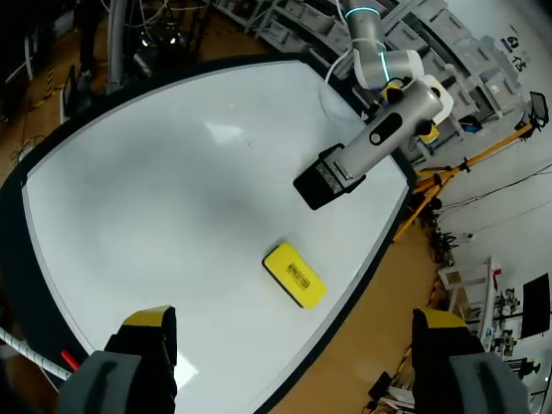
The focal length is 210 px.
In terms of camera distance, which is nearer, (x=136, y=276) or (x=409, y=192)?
(x=136, y=276)

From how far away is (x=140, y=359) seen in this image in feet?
0.153

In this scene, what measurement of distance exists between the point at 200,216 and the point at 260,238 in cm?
10.1

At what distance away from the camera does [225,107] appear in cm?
40.4

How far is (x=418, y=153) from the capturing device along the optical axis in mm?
1820

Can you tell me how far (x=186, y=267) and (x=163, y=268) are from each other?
0.035 meters

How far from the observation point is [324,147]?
481 mm

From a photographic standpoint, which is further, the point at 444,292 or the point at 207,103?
the point at 444,292

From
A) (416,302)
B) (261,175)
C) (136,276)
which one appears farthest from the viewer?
(416,302)

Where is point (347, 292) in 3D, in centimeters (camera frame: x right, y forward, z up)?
(13.6, 36.3, -16.3)

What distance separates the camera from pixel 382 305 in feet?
4.451

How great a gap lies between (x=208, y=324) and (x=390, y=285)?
167.0 cm

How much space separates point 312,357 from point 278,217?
25.8 cm

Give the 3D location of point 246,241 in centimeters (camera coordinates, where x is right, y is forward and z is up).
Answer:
(-4.7, 32.4, -5.3)

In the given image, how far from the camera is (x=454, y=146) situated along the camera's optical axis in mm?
1530

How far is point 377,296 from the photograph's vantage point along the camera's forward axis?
4.498 ft

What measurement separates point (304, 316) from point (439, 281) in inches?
98.91

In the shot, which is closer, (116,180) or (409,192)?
(116,180)

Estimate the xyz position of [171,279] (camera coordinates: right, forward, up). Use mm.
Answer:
(-150, 258, -98)

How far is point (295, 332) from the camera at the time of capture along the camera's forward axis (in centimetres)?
29.6

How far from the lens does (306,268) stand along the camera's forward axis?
31.8cm

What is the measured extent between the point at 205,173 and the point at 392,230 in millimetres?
461

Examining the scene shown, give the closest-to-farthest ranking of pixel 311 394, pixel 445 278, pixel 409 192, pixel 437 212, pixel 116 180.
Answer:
pixel 116 180 → pixel 409 192 → pixel 311 394 → pixel 445 278 → pixel 437 212
